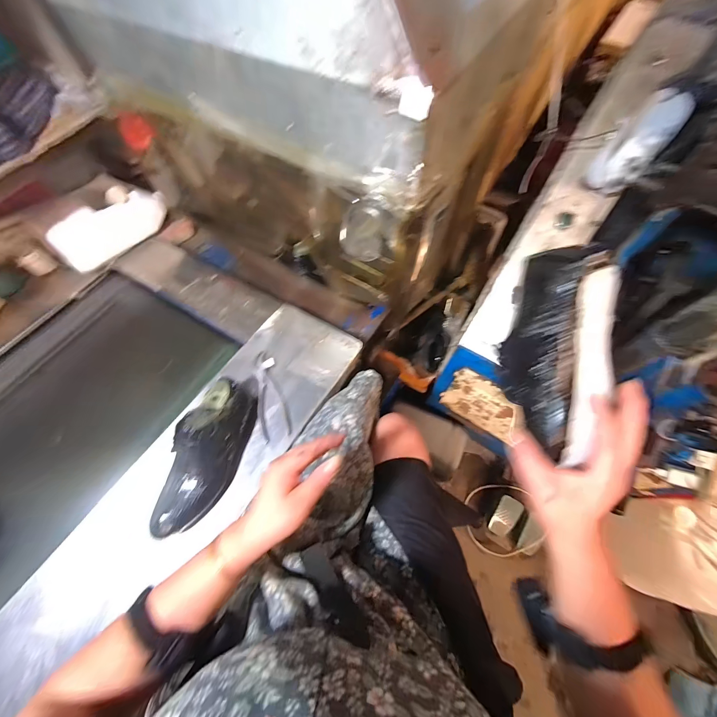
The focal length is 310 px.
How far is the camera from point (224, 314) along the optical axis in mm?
732

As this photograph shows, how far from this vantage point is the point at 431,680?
0.246 m

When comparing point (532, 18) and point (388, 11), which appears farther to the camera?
point (532, 18)

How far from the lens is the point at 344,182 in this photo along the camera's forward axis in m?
0.518

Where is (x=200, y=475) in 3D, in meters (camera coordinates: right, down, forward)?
(-0.264, 0.195, 0.523)

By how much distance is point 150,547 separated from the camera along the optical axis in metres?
0.572

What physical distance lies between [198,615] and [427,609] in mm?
295

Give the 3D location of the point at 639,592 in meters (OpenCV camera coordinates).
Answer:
(0.912, 0.760, 1.016)

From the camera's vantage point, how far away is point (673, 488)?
761mm

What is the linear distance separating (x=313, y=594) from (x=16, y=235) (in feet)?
3.628

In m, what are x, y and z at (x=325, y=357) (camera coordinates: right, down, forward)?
(-0.072, -0.002, 0.673)

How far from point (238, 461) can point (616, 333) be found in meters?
0.918

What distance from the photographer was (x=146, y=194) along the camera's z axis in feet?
2.714

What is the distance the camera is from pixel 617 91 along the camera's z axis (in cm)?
64.6

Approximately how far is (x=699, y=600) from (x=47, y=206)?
212.4cm

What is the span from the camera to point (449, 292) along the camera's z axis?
1216 millimetres

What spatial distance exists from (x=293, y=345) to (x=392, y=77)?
1.554ft

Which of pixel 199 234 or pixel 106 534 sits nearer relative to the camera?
pixel 106 534

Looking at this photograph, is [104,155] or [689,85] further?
[104,155]

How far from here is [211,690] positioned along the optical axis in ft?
0.702

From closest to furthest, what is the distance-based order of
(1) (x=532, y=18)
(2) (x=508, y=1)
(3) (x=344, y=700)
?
(3) (x=344, y=700), (2) (x=508, y=1), (1) (x=532, y=18)

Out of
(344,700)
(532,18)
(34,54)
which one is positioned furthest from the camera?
(34,54)

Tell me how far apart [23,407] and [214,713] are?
803 millimetres
